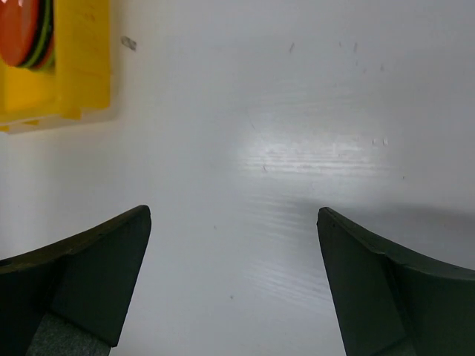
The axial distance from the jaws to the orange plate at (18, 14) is 30.4 centimetres.
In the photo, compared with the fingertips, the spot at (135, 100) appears higher.
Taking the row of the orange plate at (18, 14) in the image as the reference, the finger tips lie below it.
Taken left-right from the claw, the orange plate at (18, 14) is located 27.8 centimetres left.
